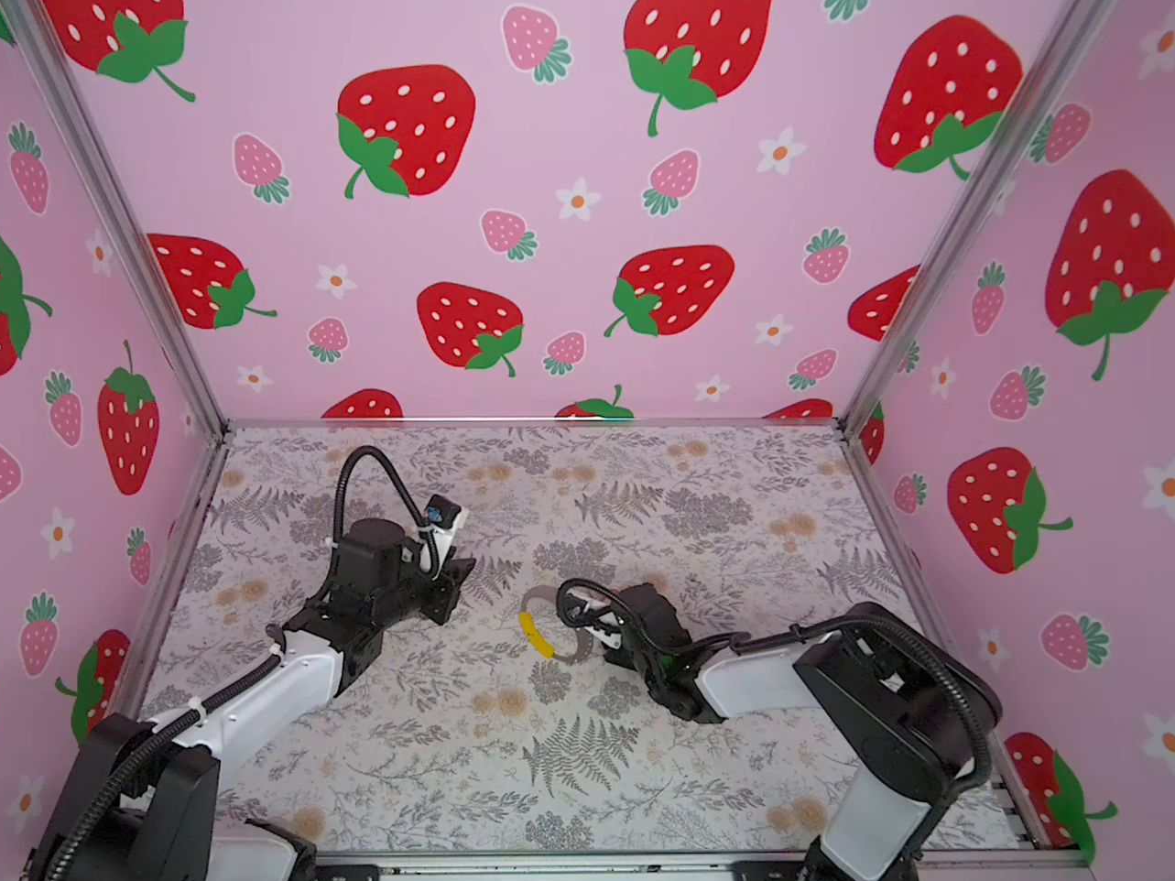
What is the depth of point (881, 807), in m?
0.562
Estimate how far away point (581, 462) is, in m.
1.191
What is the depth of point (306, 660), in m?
0.585
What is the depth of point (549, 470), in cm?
117.5
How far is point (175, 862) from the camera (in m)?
0.425
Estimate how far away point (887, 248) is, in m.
1.023
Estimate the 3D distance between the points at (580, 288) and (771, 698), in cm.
69.6
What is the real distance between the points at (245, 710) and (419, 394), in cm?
79.5
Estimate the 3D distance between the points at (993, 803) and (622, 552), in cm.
55.9
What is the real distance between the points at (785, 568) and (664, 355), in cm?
41.0
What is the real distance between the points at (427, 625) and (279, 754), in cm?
25.6
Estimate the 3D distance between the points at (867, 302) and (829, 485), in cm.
30.7
